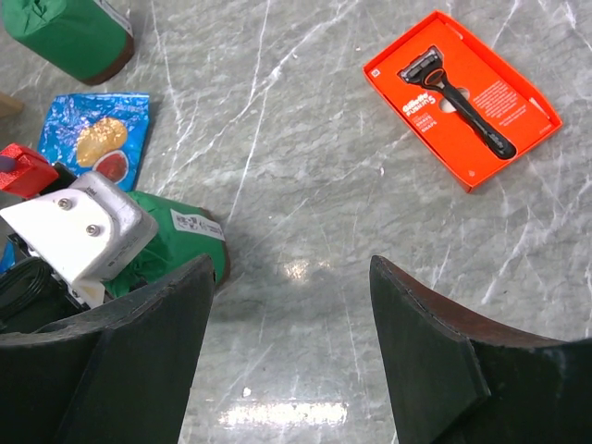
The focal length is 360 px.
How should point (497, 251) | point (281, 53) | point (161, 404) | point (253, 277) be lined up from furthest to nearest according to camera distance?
point (281, 53) > point (253, 277) > point (497, 251) > point (161, 404)

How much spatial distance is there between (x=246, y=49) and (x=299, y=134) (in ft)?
0.49

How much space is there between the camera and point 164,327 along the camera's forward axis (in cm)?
9.8

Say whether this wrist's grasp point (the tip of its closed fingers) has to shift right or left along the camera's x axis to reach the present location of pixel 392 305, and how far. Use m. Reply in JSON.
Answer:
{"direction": "right", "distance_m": 0.033}

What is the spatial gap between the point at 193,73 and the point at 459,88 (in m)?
0.33

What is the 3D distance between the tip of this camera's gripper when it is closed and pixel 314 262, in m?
0.23

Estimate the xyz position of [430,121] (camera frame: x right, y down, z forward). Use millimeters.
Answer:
(126, -97, 359)

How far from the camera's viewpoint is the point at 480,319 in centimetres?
8.4

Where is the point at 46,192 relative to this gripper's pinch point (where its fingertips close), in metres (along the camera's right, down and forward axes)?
(-0.119, -0.032, 0.025)

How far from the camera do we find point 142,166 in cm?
47.5

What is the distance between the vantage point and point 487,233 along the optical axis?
33.2 centimetres

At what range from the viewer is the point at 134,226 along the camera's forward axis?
0.18 m

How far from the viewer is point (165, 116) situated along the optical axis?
19.04 inches

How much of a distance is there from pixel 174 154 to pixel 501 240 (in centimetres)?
38.4

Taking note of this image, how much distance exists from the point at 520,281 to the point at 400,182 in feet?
0.46

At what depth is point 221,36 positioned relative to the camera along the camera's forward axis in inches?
19.09

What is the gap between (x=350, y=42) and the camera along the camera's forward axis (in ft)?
1.38

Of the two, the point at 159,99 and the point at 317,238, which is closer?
the point at 317,238

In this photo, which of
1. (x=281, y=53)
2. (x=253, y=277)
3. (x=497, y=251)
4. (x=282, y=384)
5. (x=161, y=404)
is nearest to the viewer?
(x=161, y=404)

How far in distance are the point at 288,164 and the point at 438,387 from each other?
0.35 meters

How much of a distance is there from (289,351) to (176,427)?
0.27m

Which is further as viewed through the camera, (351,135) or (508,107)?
(351,135)

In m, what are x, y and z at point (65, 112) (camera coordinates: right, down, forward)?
(-0.321, -0.145, 0.486)

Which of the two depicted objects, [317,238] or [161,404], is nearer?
[161,404]

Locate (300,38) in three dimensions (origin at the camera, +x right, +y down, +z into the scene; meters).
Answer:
(-0.004, -0.223, 0.444)

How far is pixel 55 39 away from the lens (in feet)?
1.48

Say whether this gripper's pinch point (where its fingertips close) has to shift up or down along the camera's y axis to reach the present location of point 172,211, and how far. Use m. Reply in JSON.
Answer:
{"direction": "up", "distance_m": 0.026}
